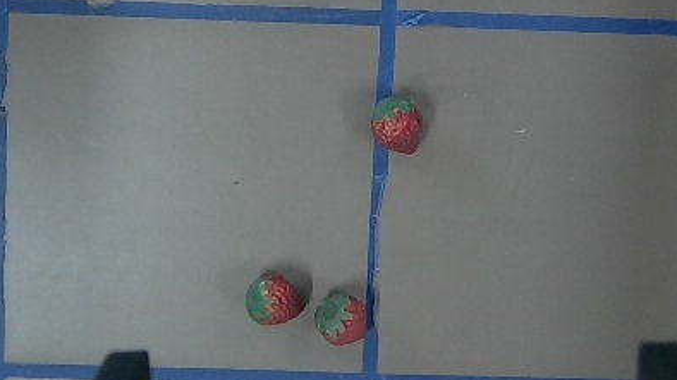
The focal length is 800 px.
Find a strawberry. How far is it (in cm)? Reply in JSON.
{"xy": [397, 119], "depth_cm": 48.0}
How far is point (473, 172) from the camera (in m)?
0.511
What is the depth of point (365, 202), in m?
0.512
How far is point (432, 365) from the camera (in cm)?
52.1
